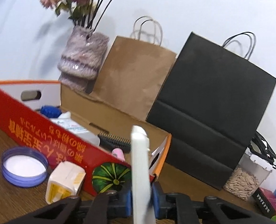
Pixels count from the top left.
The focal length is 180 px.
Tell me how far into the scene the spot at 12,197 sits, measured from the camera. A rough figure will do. About 14 centimeters.
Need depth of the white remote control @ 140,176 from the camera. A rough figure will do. About 11 centimeters.
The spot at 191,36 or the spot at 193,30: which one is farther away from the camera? The spot at 193,30.
